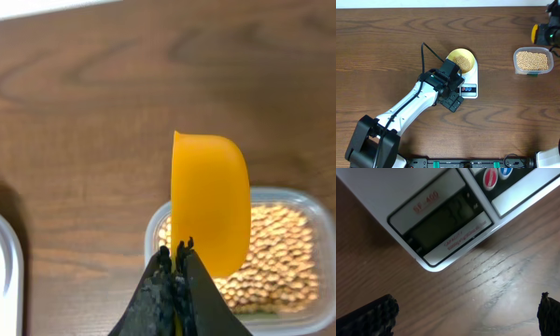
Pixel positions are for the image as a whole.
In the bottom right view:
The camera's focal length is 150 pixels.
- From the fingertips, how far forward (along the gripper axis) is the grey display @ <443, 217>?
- About 0.051 metres.
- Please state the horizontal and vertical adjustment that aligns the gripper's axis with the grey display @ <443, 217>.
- Left by 0.020 metres; up by 0.044 metres.
